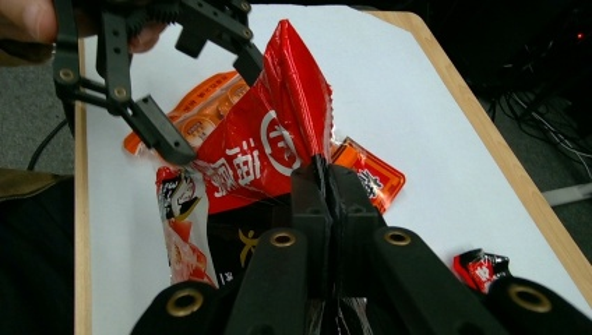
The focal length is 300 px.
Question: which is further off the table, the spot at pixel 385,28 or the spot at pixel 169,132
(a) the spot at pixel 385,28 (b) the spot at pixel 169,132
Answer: (b)

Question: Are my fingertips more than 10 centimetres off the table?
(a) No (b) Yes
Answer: (b)

